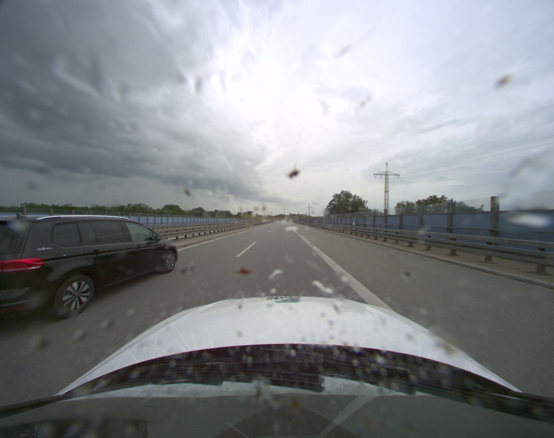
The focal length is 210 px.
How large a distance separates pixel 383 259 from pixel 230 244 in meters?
8.80

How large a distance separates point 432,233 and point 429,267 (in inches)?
135

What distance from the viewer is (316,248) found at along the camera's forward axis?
10.8 m

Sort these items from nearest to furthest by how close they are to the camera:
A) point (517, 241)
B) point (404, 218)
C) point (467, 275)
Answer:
point (467, 275)
point (517, 241)
point (404, 218)

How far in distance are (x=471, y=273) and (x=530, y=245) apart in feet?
5.27

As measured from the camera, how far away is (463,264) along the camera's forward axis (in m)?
6.61

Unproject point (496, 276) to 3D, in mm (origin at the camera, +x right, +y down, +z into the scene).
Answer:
(5458, 1475, 5250)

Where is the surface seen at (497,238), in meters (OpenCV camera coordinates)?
(6.61, 0.61, 6.34)

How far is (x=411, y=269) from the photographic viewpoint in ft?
20.1

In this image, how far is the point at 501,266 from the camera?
19.7 ft

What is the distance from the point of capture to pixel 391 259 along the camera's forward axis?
25.5ft

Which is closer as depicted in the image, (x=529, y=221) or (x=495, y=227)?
(x=529, y=221)

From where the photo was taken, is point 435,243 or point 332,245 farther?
point 332,245

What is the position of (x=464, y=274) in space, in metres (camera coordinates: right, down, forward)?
(4.95, 1.49, 5.57)

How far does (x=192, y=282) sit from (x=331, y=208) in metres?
45.3

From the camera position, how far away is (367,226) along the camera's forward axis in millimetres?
19214

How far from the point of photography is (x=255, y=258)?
8.28 meters

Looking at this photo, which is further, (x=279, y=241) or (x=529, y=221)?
(x=279, y=241)

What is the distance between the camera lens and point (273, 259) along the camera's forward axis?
26.3 feet

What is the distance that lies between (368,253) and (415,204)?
250 feet

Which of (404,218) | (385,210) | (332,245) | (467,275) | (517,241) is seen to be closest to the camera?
(467,275)

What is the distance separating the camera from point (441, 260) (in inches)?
292

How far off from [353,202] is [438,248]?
33.0 metres
